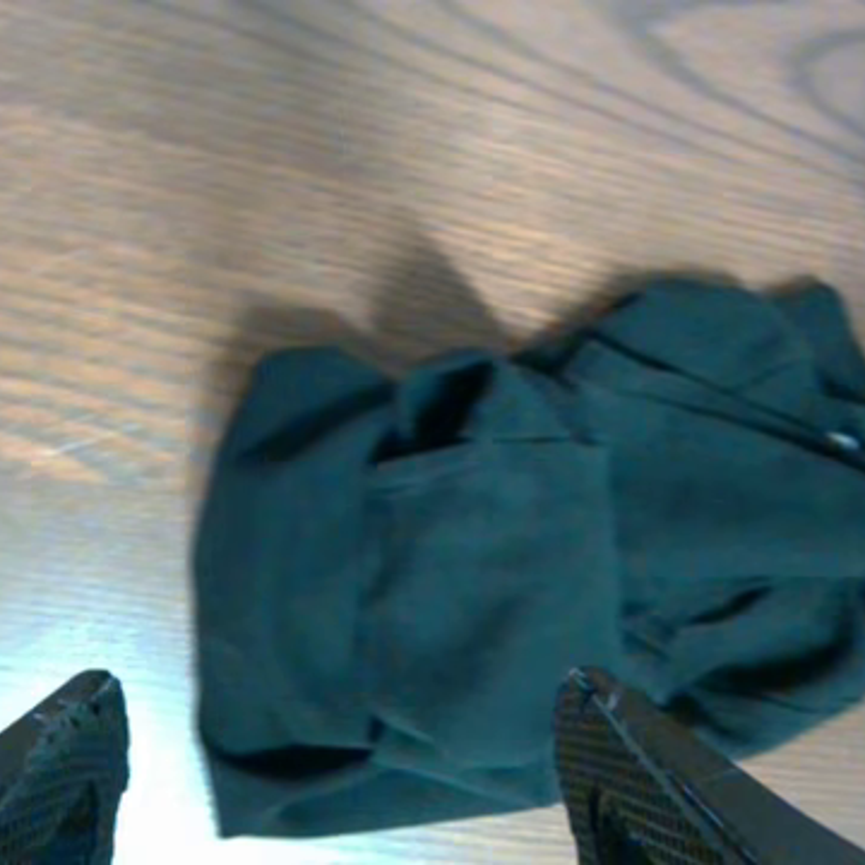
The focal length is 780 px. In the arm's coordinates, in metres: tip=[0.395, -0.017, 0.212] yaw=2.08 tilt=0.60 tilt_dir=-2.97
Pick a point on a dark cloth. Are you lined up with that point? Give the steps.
Dark cloth: at (438, 527)
Spot straight below the gripper: (227, 585)
Offset right in the picture ≈ 0.065 m
Offset up in the picture ≈ 0.021 m
Picture right, in the arm's axes = (cos(yaw), sin(yaw)) = (cos(2.08), sin(2.08)) = (-0.487, 0.873)
Picture up, in the arm's axes = (-sin(yaw), cos(yaw)) = (-0.873, -0.487)
Move = offset right × picture right + offset up × picture up = 0.065 × (-0.487, 0.873) + 0.021 × (-0.873, -0.487) = (-0.050, 0.047) m
Target = tip + move = (0.395, -0.017) + (-0.050, 0.047) = (0.345, 0.030) m
Length of the move = √((-0.050)² + 0.047²) = 0.069 m
Lined up (within 0.02 m)? 0.069 ≥ 0.02, so no
